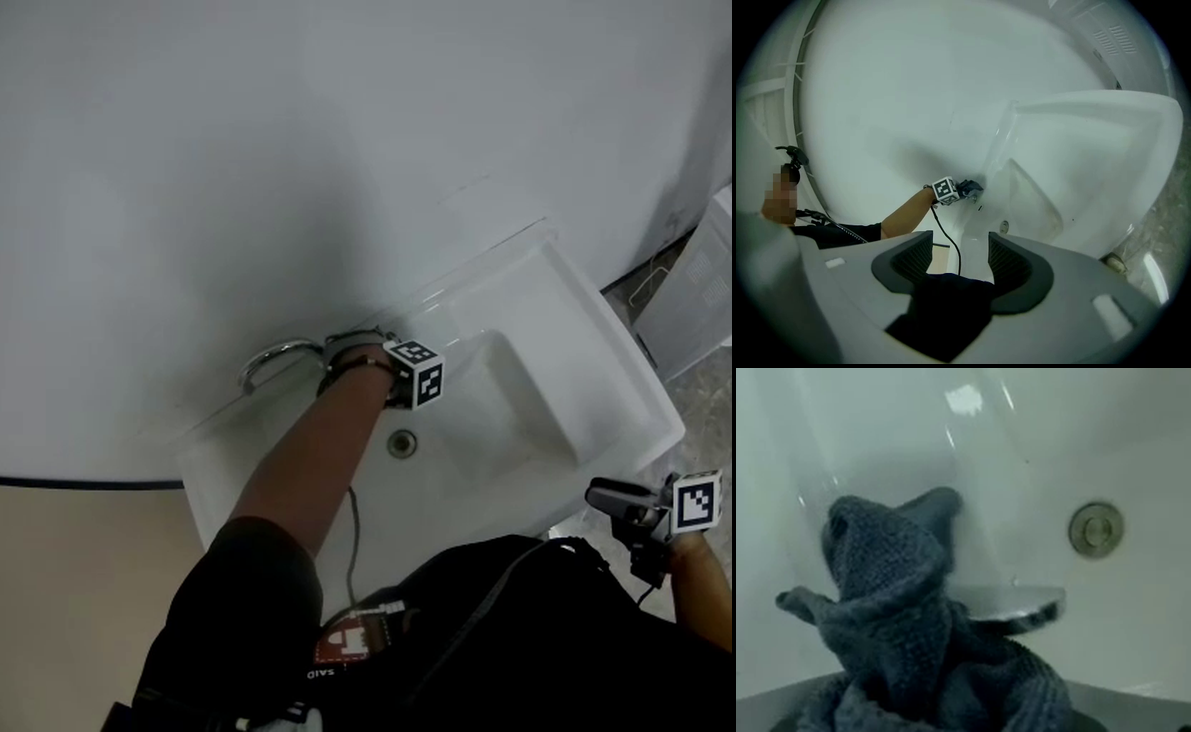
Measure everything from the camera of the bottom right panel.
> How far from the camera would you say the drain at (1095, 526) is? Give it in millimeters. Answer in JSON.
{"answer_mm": 286}
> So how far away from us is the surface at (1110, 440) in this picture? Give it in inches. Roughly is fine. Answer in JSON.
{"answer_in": 10}
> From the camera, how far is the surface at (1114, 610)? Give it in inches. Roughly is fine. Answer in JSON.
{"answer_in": 12}
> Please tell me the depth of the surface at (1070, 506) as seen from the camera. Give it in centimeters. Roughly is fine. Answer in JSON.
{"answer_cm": 28}
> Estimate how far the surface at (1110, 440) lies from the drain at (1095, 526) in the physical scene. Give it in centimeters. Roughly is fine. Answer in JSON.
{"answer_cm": 10}
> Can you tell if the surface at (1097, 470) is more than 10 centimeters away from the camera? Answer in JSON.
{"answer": true}
